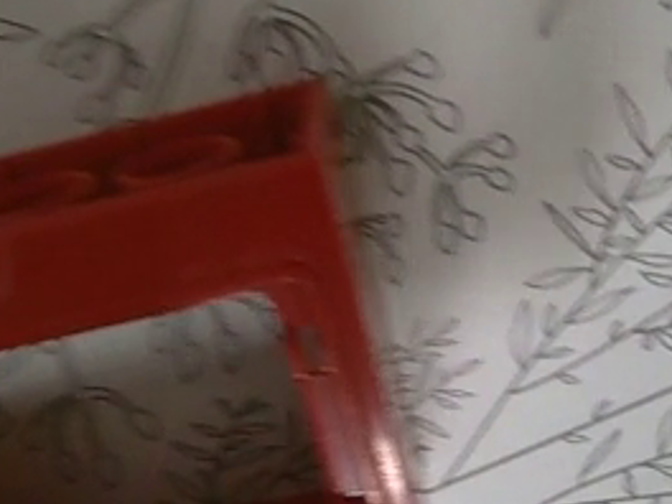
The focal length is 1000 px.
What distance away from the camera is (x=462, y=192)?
0.121 meters

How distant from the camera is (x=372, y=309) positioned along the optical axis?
0.418ft

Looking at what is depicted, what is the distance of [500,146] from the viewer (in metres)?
0.119

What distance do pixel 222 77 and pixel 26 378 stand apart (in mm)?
48

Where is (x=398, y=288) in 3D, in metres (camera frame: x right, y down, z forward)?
(0.008, 0.005, 0.126)

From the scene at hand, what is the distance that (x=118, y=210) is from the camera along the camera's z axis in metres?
0.090

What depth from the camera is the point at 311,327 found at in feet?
0.313

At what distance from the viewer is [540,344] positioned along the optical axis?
129 millimetres

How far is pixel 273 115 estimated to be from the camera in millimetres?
112

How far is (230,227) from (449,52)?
39 mm

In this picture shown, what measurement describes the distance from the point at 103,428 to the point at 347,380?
0.049 meters

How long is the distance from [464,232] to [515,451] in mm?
33

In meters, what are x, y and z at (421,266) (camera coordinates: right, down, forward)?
(0.011, 0.002, 0.125)

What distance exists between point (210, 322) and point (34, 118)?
3.3 centimetres

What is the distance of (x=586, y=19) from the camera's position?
114mm

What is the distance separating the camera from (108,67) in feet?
0.379

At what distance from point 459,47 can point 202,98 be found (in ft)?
0.100

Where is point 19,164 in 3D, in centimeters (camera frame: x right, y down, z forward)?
(-3.8, -1.0, 11.8)
